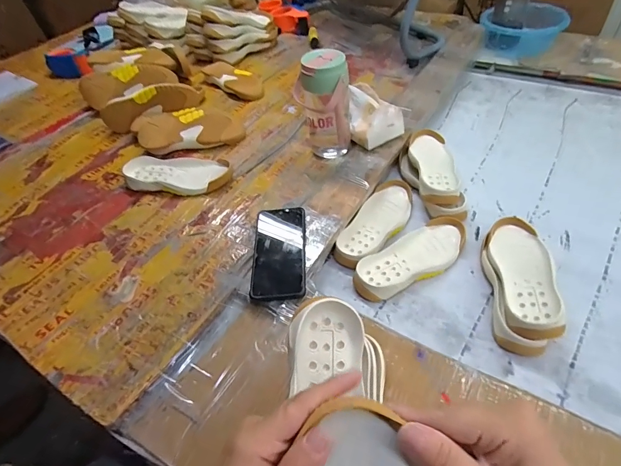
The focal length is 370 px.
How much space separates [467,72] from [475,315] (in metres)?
0.750

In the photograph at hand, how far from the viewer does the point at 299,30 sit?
1200 millimetres

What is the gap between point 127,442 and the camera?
0.455m

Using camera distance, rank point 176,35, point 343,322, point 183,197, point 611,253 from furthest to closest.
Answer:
point 176,35 > point 183,197 > point 611,253 > point 343,322

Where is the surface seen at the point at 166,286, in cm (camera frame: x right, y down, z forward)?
(-21.5, 8.1, 57.7)

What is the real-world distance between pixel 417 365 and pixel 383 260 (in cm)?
18.6

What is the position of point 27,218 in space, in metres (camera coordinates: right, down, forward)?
(-0.524, -0.027, 0.732)

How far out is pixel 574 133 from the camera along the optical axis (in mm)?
769

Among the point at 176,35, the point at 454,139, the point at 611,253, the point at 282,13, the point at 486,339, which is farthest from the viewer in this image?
the point at 282,13

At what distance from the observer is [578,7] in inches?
66.97

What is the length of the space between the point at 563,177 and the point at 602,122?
237mm

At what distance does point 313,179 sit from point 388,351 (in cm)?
36.1

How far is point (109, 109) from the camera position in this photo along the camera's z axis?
85.9cm

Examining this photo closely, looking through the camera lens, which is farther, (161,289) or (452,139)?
(452,139)

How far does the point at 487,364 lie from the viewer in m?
0.466

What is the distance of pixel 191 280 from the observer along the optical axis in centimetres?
57.8

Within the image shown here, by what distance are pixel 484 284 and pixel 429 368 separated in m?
0.186

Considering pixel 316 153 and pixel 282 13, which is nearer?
pixel 316 153

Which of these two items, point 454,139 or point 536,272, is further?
point 454,139

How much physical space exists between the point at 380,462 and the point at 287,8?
1369mm

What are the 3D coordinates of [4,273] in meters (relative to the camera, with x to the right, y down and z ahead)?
(-0.489, 0.065, 0.636)

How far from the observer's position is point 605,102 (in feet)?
2.739

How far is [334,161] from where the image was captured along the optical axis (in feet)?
2.388
